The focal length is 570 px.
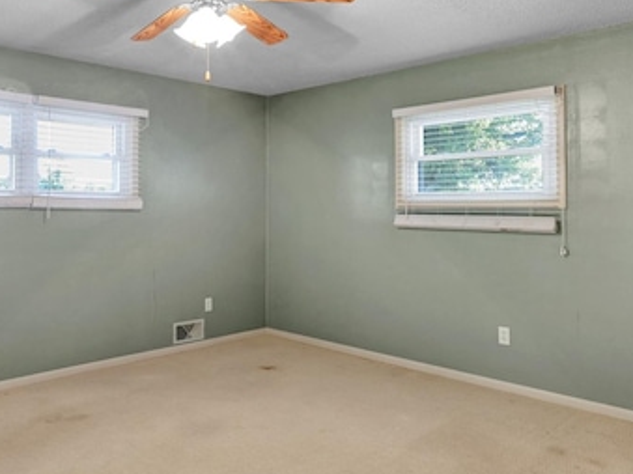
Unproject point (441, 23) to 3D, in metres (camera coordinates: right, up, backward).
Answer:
(0.73, 1.27, -3.44)

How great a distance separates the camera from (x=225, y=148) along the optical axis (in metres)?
5.14

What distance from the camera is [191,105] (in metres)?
4.83

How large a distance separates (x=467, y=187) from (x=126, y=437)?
9.36 ft

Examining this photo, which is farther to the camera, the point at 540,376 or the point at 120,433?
the point at 540,376

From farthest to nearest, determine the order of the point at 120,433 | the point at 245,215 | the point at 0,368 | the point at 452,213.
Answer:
the point at 245,215
the point at 452,213
the point at 0,368
the point at 120,433

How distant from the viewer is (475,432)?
3.36m

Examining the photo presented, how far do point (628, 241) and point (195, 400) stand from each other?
9.17 feet

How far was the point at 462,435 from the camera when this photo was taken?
330 cm

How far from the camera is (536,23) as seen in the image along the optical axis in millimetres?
3518

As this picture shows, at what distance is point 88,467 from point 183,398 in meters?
1.05

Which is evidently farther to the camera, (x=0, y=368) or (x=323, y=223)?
(x=323, y=223)

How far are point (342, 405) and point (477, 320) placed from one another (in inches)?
47.9

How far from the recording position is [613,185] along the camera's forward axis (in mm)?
3683

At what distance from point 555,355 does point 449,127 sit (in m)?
1.72

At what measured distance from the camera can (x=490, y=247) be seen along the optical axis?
420cm

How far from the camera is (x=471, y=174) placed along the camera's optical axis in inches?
169

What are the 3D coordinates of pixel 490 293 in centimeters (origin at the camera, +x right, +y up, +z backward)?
(118, -38, -421)

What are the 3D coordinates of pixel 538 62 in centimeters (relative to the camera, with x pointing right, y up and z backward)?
(144, 116, -393)

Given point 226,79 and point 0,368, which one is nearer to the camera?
point 0,368

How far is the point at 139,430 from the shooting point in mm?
3143

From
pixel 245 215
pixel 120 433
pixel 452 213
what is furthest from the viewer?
pixel 245 215

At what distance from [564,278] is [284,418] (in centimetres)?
198
